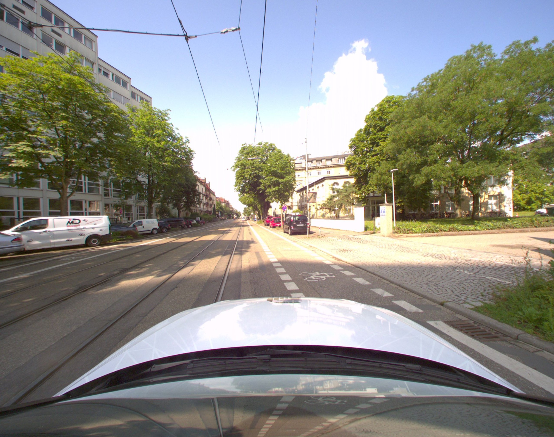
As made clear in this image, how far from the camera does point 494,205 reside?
29.9 metres

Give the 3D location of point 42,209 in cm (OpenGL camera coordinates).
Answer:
(-2595, 102, -2373)

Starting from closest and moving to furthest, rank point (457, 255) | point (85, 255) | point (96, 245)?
point (457, 255), point (85, 255), point (96, 245)

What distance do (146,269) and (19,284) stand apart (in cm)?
265

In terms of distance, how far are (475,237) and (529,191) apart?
43796mm

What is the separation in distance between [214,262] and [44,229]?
11.7 metres

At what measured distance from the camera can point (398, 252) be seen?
8374 mm

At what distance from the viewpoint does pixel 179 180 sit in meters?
32.5

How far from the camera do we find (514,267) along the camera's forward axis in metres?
3.71

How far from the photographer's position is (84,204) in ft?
97.1

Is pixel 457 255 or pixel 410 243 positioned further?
pixel 410 243

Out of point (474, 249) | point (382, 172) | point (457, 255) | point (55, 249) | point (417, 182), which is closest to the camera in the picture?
point (457, 255)

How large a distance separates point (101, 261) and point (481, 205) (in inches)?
1675

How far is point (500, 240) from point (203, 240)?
16.7 metres

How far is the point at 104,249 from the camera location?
38.9 feet

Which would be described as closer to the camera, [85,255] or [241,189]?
[85,255]

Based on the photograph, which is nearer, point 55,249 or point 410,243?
point 410,243

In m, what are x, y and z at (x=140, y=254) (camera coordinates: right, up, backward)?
(-5.95, -1.56, -9.31)

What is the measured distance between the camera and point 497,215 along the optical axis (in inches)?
1150

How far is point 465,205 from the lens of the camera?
30.4 meters

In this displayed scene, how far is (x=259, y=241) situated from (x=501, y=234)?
1448 cm

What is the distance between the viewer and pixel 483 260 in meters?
6.26

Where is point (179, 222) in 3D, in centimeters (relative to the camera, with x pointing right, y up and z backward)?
(-1514, -67, -3280)
